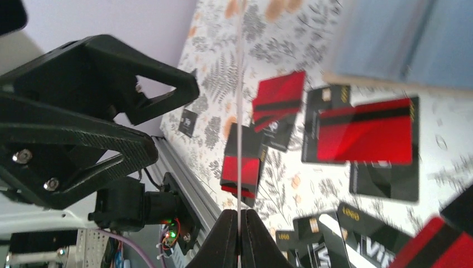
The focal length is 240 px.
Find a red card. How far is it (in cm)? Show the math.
Position in the image: (365, 134)
Opposite edges: (318, 131), (411, 131)
Size in the image = 411 − 318 = 93 px
Real size ≈ 8.4 cm
Depth = focal length × real size ÷ size in the image = 240 × 8.4 ÷ 93 = 21.7 cm
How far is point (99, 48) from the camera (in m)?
0.15
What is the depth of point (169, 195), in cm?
47.1
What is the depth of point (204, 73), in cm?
51.5
